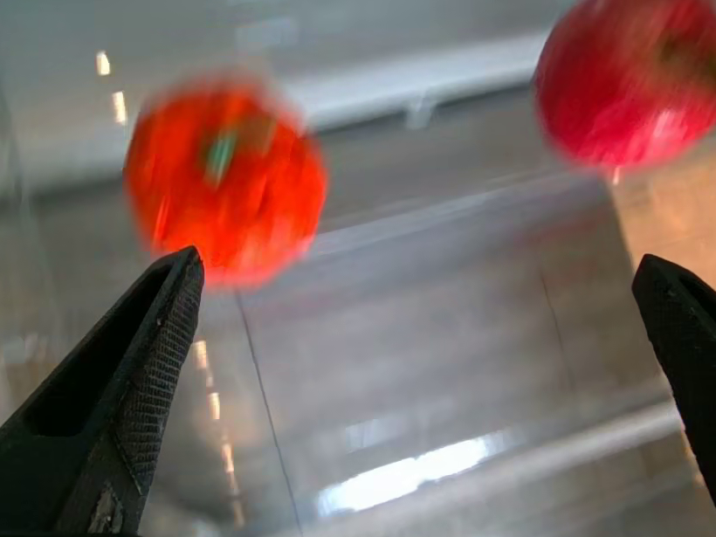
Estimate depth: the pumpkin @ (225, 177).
8.4 inches.
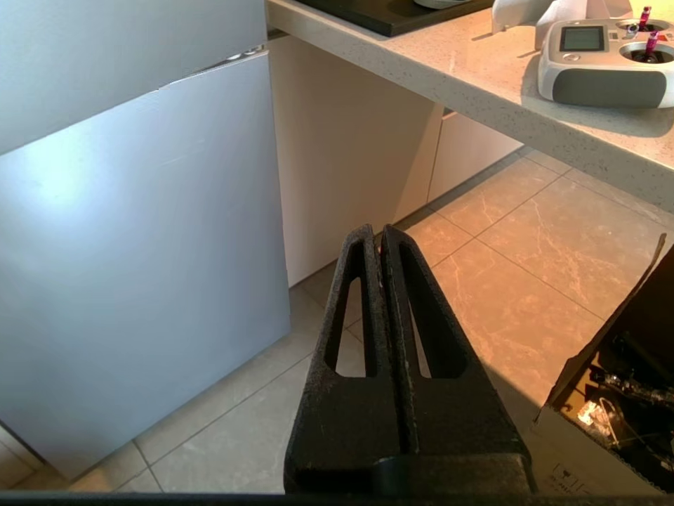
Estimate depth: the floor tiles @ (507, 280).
55.8 inches.
